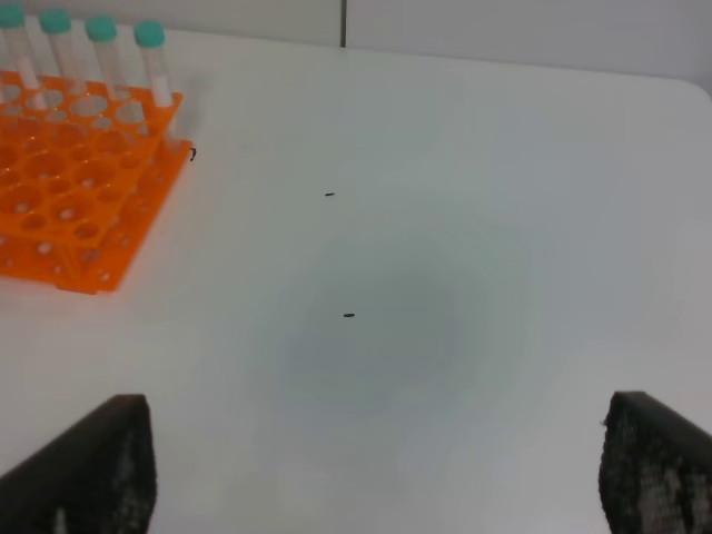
Q: What's the as-the-crow-flies distance from pixel (487, 214) to the rack seen at (67, 189) in centimeters? A rough figure will do. Don't use digits.
A: Thirty-one centimetres
Q: For the rack seen at (67, 189) and pixel (20, 433), which is farther from the camera?
A: The rack seen at (67, 189)
Q: what's the real distance pixel (628, 447) to pixel (20, 433)
Report lengths in centimeters. A rough figure will do. Don't use digits.
A: Thirty-nine centimetres
